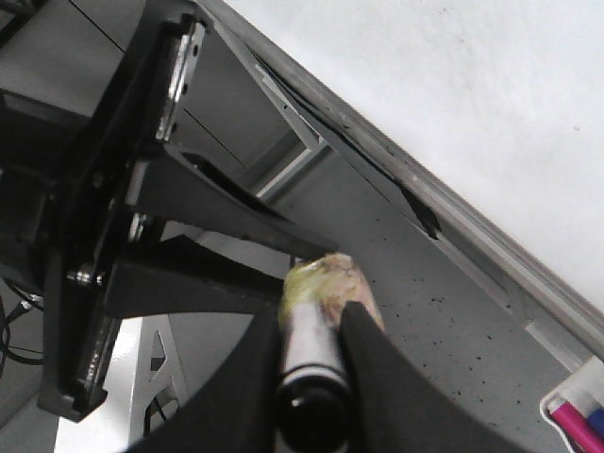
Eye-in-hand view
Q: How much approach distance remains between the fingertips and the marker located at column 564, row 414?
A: 0.168 m
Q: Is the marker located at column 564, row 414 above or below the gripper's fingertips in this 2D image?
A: below
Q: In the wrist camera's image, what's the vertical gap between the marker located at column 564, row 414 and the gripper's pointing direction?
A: down 0.185 m
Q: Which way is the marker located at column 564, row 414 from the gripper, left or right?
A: right
